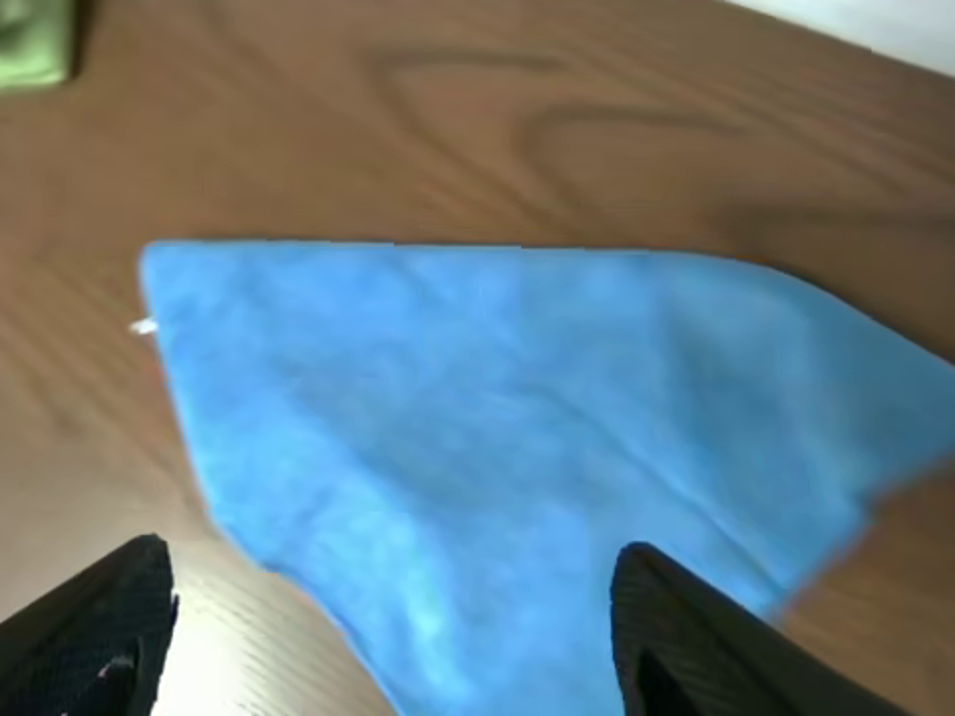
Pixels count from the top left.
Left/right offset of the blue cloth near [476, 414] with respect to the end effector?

right: 38 mm

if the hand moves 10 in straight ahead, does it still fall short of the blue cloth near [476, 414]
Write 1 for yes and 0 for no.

0

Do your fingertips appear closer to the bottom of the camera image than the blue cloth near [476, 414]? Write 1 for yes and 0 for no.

1

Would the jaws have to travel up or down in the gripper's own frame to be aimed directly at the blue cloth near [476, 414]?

down

